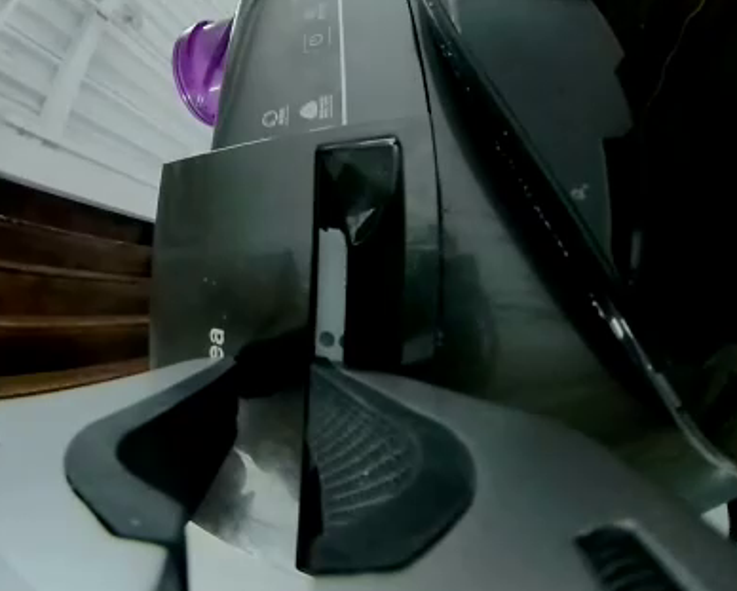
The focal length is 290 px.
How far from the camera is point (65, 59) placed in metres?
0.688

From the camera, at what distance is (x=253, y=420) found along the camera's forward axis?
0.351ft

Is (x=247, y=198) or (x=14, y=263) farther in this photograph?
(x=14, y=263)

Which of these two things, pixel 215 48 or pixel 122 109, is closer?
pixel 215 48

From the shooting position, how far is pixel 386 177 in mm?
104

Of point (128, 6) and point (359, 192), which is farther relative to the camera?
point (128, 6)

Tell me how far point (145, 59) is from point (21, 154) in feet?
4.702

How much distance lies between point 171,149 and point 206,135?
534mm

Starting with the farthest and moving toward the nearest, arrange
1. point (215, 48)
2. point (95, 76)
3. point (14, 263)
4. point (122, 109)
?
point (122, 109), point (95, 76), point (14, 263), point (215, 48)

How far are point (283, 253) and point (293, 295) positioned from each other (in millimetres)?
15

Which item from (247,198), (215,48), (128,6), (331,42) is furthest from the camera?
(128,6)

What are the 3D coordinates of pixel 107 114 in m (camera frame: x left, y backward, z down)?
(1.734, -1.156, -1.175)

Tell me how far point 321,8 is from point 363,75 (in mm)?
70

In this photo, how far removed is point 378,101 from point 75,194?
5.906 ft

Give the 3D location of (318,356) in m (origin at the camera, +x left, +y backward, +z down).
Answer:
(0.017, -0.106, 0.022)

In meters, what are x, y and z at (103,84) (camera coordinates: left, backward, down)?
(1.733, -1.040, -1.375)

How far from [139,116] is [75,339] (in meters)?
1.729

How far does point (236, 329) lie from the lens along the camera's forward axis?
0.101 metres

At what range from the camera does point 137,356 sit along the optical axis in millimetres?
1323

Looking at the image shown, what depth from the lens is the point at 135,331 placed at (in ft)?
4.242

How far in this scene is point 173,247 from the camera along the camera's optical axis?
0.097 m

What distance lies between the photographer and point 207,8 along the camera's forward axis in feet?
5.783

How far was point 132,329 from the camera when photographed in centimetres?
126.3
